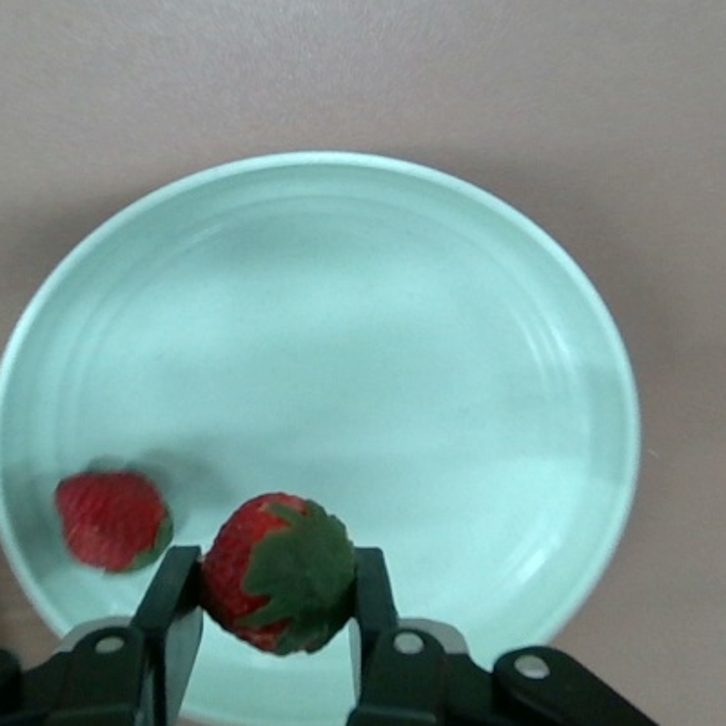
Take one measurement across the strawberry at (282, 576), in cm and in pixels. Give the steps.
Real size ≈ 3.1 cm
Edges: (240, 640), (326, 512)
Size in pixels = sqrt((326 - 240)^2 + (640 - 512)^2) = 154 px
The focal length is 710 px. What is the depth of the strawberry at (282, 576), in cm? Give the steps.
Distance from the camera = focal length * real size / size in pixels = 710 * 3.1 / 154 = 14.3 cm
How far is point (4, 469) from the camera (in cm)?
21.3
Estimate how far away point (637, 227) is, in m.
0.22
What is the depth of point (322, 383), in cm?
23.0
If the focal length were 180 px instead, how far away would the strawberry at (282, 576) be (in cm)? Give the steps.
Distance from the camera = focal length * real size / size in pixels = 180 * 3.1 / 154 = 3.6 cm
